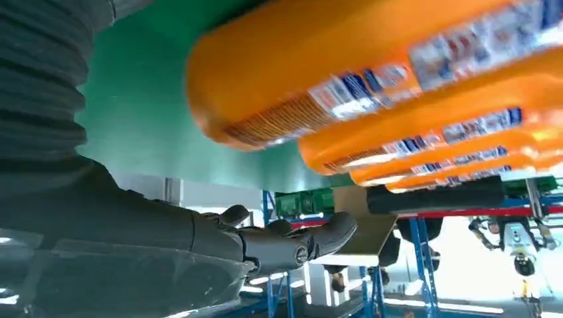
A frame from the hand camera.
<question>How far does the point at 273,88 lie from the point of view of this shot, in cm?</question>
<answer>16.1 centimetres</answer>
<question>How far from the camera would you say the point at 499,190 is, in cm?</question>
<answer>59.8 centimetres</answer>
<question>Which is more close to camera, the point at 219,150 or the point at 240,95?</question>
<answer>the point at 240,95</answer>
